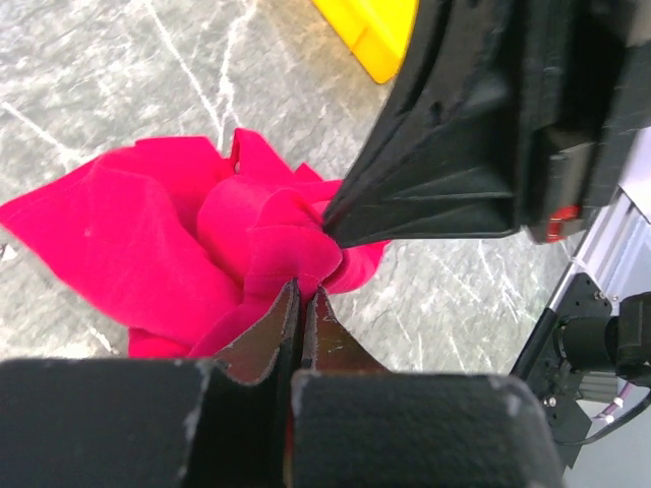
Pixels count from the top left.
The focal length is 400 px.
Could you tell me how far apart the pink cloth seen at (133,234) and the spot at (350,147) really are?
~24.4 cm
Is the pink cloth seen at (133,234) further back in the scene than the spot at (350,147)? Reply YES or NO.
NO
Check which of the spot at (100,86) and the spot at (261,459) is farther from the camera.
the spot at (100,86)
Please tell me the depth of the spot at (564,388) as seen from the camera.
~45.9 cm
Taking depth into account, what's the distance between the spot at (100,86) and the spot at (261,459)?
~37.4 cm
